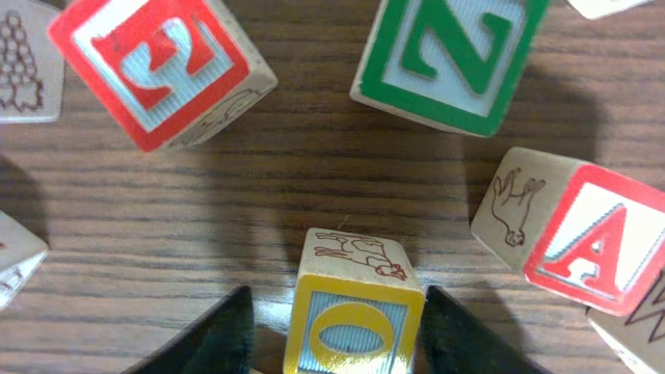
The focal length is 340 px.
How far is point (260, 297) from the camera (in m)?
0.11
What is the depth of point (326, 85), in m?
0.10
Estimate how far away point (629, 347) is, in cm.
9.6
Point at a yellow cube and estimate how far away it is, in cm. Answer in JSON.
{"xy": [358, 302], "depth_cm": 7.7}
